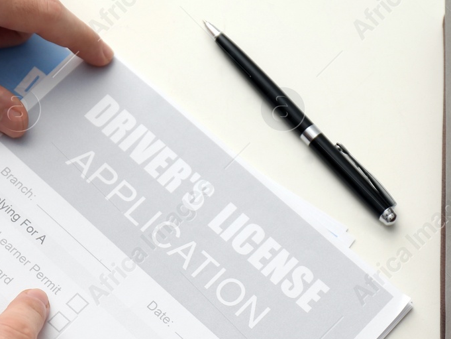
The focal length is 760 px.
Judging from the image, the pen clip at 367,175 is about 4.2 cm long.
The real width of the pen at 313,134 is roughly 0.9 cm.
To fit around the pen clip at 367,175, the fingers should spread 0.4 cm.
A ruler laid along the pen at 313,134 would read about 13.5 cm.
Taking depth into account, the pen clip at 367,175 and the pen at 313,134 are 3.3 cm apart.
